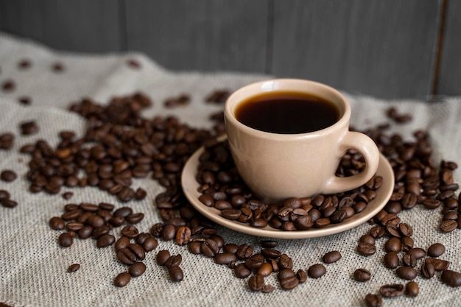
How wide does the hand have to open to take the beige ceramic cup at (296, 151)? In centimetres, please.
About 9.8cm across.
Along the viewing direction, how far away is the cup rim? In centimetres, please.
57.5cm from the camera.
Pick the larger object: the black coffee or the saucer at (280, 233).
That's the saucer.
